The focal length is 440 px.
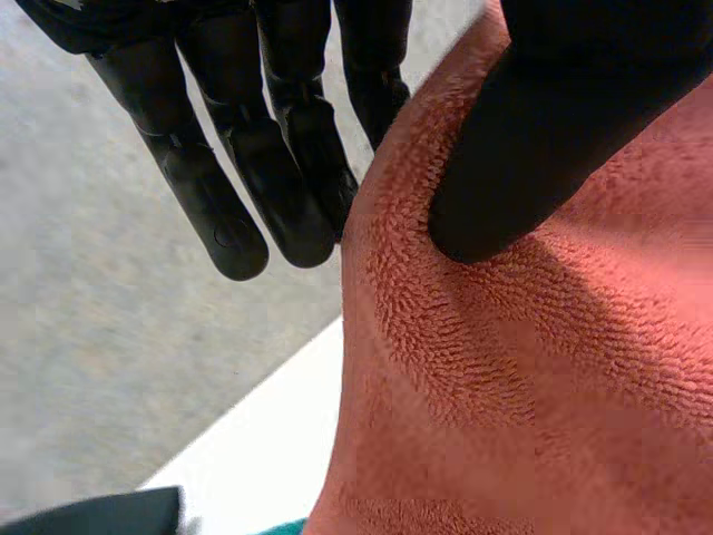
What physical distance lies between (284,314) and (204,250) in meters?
0.13

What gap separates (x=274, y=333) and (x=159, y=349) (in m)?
0.14

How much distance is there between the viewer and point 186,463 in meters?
0.49

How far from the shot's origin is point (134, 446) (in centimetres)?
51.7

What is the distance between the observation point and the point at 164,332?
529 millimetres

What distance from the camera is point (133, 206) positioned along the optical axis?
1.683 feet

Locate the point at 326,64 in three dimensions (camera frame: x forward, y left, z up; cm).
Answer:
(60.4, 4.2, 28.7)

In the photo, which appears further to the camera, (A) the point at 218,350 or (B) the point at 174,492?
(A) the point at 218,350

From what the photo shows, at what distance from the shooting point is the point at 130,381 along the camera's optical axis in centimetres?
51.5

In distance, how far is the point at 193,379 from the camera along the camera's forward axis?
1.780ft

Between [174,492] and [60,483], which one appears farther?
[60,483]

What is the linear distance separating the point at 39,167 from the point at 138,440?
1.087 ft

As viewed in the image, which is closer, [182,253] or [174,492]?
[174,492]

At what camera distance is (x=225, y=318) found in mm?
557

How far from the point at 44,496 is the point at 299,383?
1.013ft

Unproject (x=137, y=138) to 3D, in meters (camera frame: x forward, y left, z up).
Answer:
(0.514, 0.260, 0.157)

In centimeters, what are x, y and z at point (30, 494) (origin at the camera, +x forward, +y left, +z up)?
(47.7, 35.9, -24.5)

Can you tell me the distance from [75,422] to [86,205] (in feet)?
0.81

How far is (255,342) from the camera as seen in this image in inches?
22.54

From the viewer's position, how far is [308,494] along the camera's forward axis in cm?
30.9

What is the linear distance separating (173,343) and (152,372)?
4.1cm
